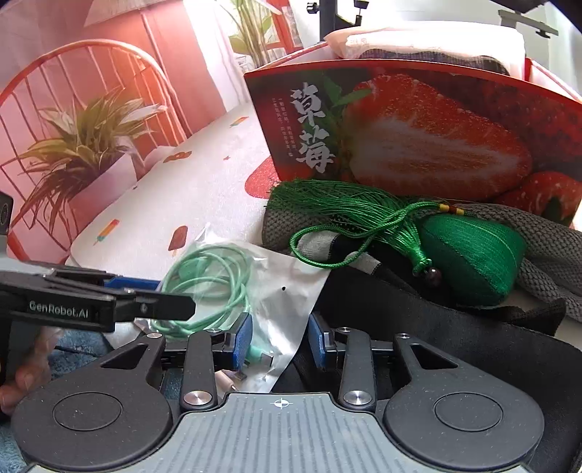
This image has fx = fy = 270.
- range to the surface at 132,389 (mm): 59
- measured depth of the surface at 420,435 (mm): 44
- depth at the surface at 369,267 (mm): 148
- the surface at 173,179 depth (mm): 385
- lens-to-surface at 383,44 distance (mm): 247
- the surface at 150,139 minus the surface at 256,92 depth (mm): 223
